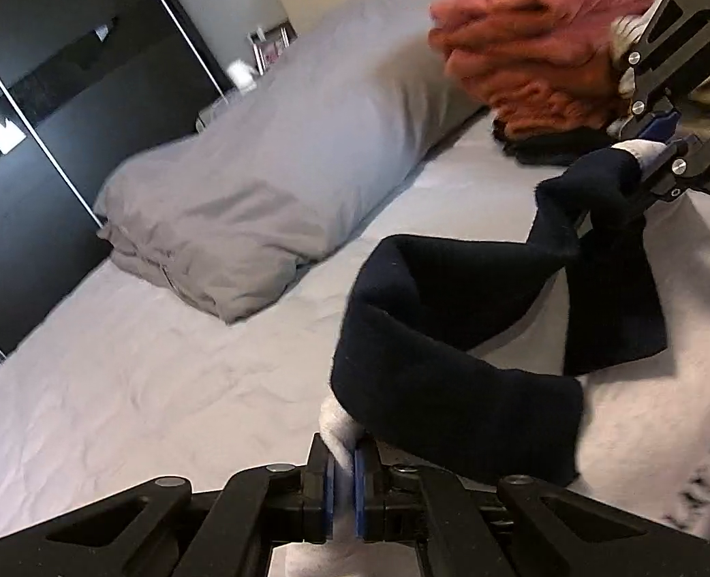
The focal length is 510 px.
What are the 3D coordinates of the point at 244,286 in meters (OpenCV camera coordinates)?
(-0.152, -0.004, 0.686)

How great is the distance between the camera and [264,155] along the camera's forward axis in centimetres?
79.5

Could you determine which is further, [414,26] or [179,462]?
[414,26]

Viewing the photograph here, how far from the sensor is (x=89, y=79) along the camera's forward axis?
1971 millimetres

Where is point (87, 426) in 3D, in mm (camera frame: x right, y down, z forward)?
(-411, 205, 680)

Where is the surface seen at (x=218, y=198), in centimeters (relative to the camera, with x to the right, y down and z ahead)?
(-22.4, -15.0, 81.0)

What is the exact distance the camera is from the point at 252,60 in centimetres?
207.3

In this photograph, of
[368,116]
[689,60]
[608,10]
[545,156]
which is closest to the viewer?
[689,60]

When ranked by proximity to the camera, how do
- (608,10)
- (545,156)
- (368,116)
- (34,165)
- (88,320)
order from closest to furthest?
(608,10) < (545,156) < (368,116) < (88,320) < (34,165)

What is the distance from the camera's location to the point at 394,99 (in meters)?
0.769

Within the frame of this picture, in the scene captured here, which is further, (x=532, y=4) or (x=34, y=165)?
(x=34, y=165)

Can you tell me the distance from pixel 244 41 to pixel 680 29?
225.2cm

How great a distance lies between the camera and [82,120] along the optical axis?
6.535 feet

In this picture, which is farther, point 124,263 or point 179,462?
point 124,263

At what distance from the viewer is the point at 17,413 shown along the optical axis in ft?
2.839

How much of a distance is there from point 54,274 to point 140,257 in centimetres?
132.5

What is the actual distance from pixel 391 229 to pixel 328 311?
0.162 metres

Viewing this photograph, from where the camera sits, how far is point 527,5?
1.565 feet

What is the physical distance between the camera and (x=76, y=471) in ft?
1.952

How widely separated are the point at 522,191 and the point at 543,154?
0.210 feet

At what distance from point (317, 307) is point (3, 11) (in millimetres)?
2250

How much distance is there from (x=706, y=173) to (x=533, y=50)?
15.79 inches

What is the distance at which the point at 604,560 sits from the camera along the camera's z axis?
61 mm
